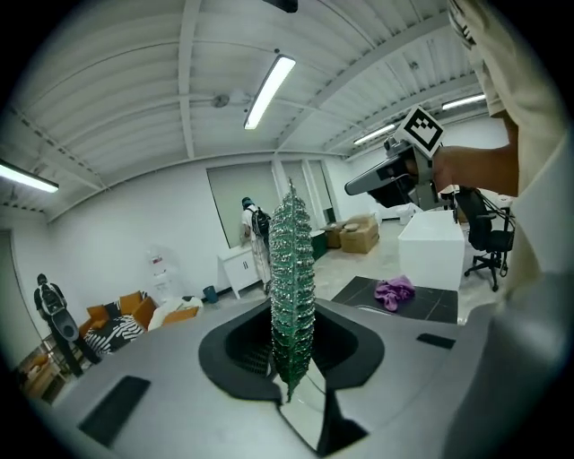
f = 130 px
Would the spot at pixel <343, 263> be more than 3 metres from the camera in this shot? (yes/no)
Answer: no
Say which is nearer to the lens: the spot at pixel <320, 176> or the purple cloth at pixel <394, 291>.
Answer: Pretty sure it's the purple cloth at pixel <394, 291>.
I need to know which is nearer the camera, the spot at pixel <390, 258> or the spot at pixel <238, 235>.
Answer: The spot at pixel <390, 258> is closer to the camera.
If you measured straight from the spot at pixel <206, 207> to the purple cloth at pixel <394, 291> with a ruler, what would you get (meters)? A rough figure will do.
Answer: Best guess: 2.8 metres.
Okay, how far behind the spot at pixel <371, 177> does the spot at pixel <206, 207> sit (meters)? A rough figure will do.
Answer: I'd say 2.2 metres.
